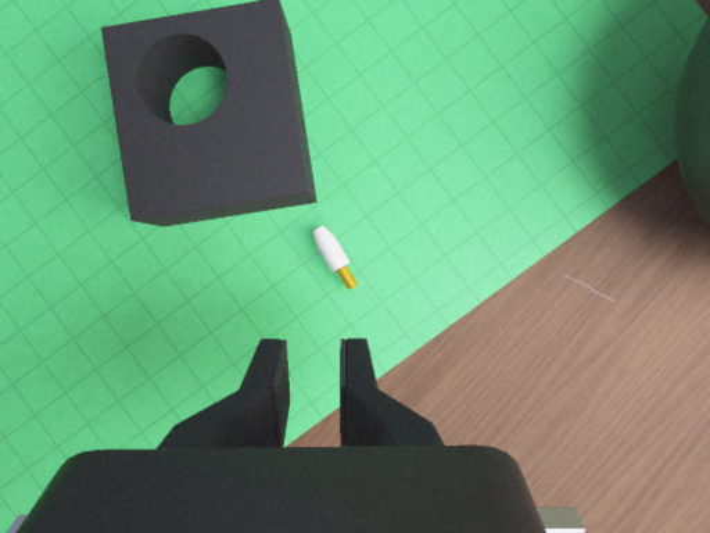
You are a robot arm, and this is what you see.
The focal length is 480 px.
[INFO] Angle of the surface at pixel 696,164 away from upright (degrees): 10
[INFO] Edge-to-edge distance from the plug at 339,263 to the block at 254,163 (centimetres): 1.2
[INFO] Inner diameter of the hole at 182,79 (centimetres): 3.7
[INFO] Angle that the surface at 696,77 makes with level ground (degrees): 83
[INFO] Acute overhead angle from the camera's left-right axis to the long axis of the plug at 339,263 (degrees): 59
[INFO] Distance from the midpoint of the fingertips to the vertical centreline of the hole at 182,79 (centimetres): 12.2
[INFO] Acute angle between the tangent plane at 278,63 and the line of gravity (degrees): 90
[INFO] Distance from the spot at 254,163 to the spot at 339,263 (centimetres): 5.7
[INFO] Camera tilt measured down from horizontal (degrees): 89
